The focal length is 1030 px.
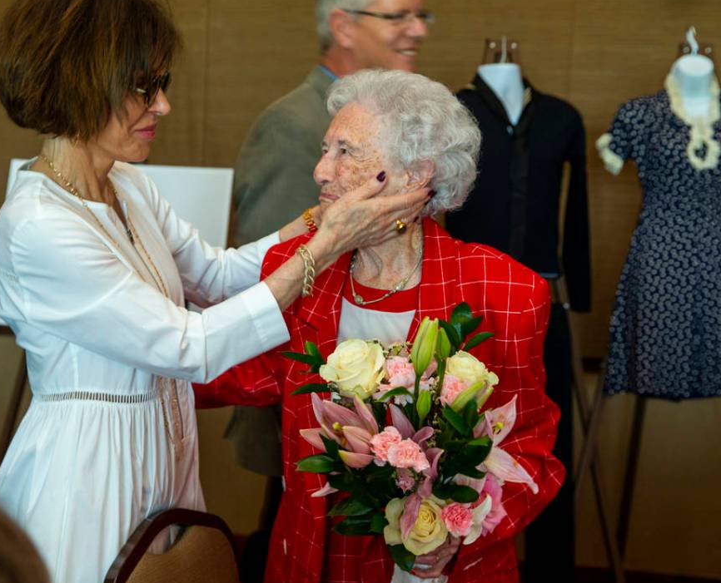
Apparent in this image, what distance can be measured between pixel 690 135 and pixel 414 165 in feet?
5.55

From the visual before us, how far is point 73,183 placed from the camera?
77.5 inches

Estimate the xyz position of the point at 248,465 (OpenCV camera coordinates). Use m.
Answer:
(-0.34, 0.53, 3.13)

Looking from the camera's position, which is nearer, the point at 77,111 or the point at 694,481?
the point at 77,111

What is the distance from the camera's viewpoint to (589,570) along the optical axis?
14.5 feet

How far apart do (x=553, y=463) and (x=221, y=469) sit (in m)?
2.90

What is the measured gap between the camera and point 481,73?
3408 millimetres

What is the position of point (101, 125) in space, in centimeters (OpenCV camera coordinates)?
(-48, -31, 192)

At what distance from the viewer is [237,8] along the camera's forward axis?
4.44 m

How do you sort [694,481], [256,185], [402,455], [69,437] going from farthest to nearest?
[694,481] > [256,185] > [69,437] > [402,455]

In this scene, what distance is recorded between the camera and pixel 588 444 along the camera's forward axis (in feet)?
11.6

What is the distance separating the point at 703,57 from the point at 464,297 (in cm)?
191

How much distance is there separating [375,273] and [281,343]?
27 cm

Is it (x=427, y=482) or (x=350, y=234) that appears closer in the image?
(x=427, y=482)

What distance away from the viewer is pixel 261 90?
4465mm

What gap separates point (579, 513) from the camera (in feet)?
14.8

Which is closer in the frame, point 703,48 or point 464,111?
point 464,111

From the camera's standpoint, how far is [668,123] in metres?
3.46

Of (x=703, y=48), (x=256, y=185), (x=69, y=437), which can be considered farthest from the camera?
(x=703, y=48)

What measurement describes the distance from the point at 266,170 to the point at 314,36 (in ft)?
5.28

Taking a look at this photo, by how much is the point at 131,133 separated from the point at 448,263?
670 mm

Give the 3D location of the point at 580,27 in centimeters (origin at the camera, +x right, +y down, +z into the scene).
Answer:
(90, -108, 419)

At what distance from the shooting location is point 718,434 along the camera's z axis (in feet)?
14.3
